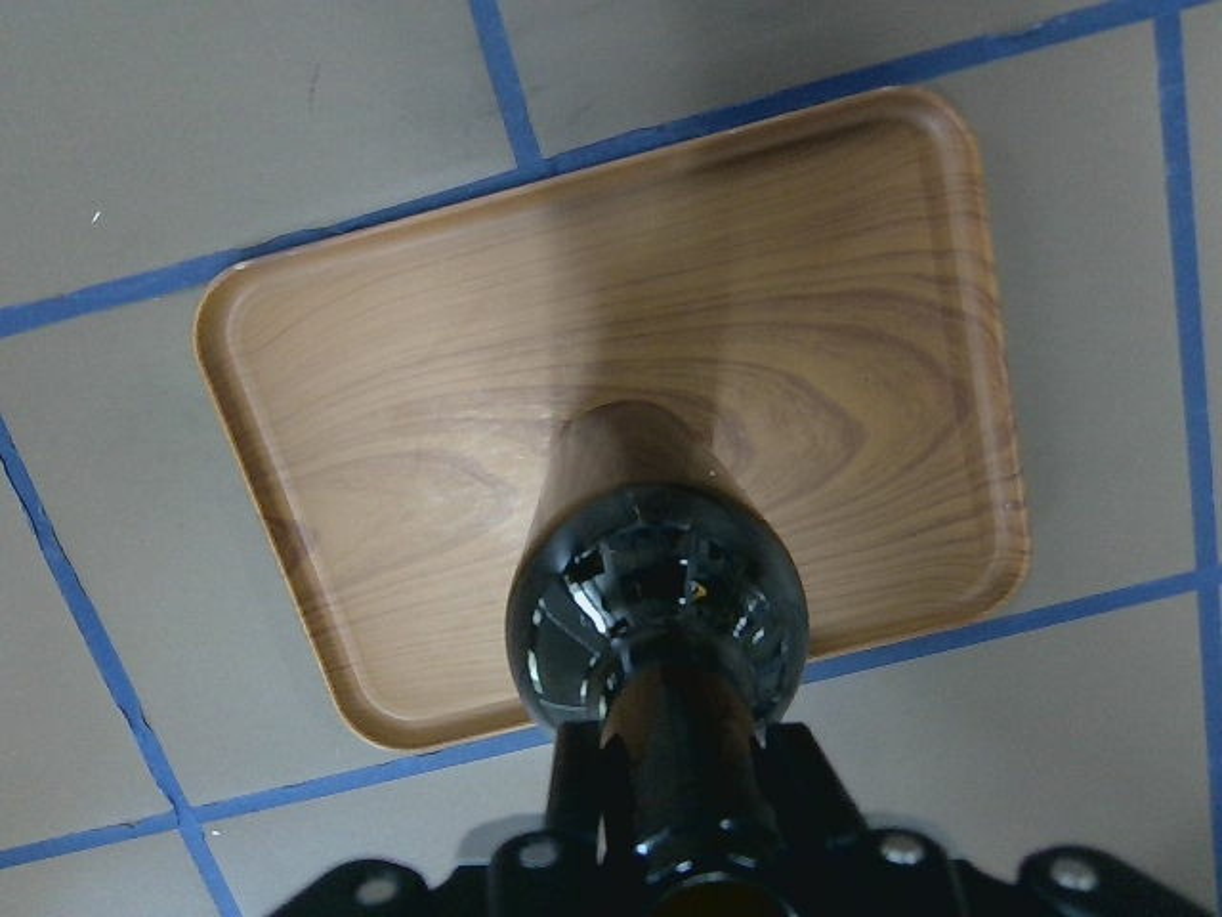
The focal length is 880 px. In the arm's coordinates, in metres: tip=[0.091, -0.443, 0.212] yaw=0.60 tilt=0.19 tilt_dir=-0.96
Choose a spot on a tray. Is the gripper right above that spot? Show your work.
Tray: pixel (778, 281)
Where the gripper would land: (645, 451)
Gap right in the picture ~ 0.052 m
Gap up in the picture ~ 0.069 m
Picture right, in the arm's axes = (cos(yaw), sin(yaw)) = (cos(0.60), sin(0.60)) = (0.825, 0.565)
Picture up, in the arm's axes = (-sin(yaw), cos(yaw)) = (-0.565, 0.825)
Move = gap right * picture right + gap up * picture up = 0.052 * (0.825, 0.565) + 0.069 * (-0.565, 0.825) = (0.004, 0.086) m
Target = tip + move = (0.091, -0.443) + (0.004, 0.086) = (0.095, -0.357) m
Length of the move = sqrt(0.004**2 + 0.086**2) = 0.086 m
Lined up (within 0.02 m)? 0.086 >= 0.02, so no
